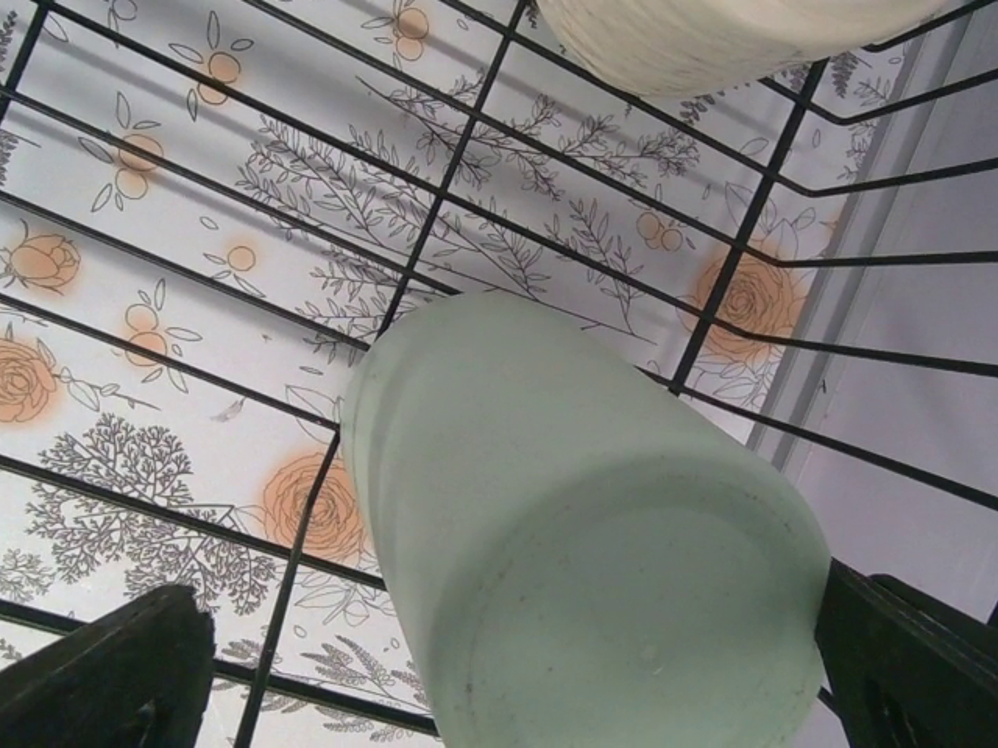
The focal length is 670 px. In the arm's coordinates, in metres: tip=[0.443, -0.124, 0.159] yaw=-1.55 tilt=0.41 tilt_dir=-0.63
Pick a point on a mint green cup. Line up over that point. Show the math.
Mint green cup: at (585, 546)
Spot straight below the gripper: (529, 618)
Gap right in the image ≈ 0.005 m
Gap up in the image ≈ 0.014 m
Image right, in the arm's axes = (cos(yaw), sin(yaw)) = (cos(-1.55), sin(-1.55)) = (0.021, -1.000)
Image up, in the arm's axes = (-sin(yaw), cos(yaw)) = (1.000, 0.021)
Move = gap right × image right + gap up × image up = 0.005 × (0.021, -1.000) + 0.014 × (1.000, 0.021) = (0.014, -0.005) m
New position = tip + move = (0.443, -0.124) + (0.014, -0.005) = (0.457, -0.129) m
Length of the move = √(0.014² + (-0.005)²) = 0.015 m
Lined up before the move (within 0.02 m)? 0.015 < 0.02, so yes
